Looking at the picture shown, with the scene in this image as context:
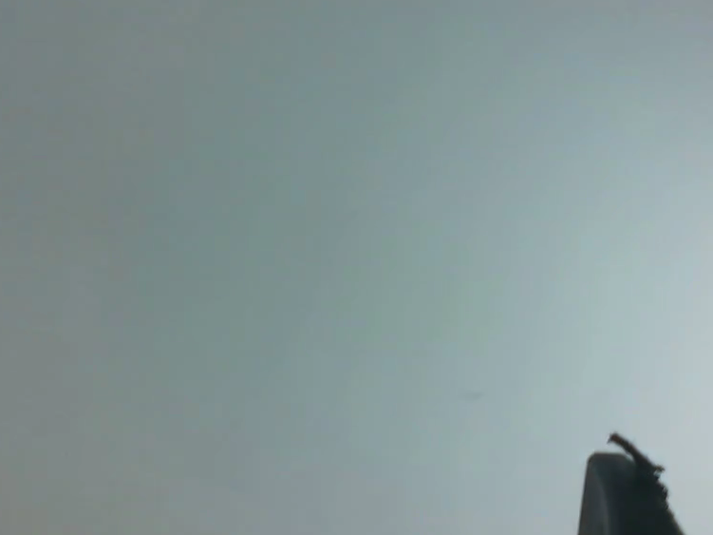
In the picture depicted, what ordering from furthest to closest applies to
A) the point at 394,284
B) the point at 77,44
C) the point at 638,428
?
the point at 638,428 > the point at 394,284 > the point at 77,44

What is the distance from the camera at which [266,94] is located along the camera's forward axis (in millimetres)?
637

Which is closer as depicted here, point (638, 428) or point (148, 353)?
point (148, 353)

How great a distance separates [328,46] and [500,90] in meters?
0.141

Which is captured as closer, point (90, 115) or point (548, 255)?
point (90, 115)

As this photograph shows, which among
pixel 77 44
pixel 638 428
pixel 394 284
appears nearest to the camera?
pixel 77 44

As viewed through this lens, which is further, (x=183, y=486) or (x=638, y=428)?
(x=638, y=428)

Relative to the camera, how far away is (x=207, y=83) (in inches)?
24.66

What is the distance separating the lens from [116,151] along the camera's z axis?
2.020 ft

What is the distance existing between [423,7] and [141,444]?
1.287 ft

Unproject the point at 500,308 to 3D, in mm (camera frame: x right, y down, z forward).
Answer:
(119, 34, 700)

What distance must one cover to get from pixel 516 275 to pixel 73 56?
37.1 cm

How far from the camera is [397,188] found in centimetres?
66.8

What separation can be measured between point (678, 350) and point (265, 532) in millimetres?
387

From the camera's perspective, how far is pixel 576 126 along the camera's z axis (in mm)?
700

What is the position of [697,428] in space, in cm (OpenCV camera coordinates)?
(30.7, 14.4, 75.9)

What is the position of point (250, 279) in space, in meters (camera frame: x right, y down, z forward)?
(-0.080, 0.009, 0.648)

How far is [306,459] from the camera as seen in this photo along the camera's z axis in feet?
2.215

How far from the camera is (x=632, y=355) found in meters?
0.734

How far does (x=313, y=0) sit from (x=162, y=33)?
0.112 meters

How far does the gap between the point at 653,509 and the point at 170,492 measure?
0.601m

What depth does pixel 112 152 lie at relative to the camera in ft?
2.018

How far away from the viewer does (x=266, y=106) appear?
2.093 feet
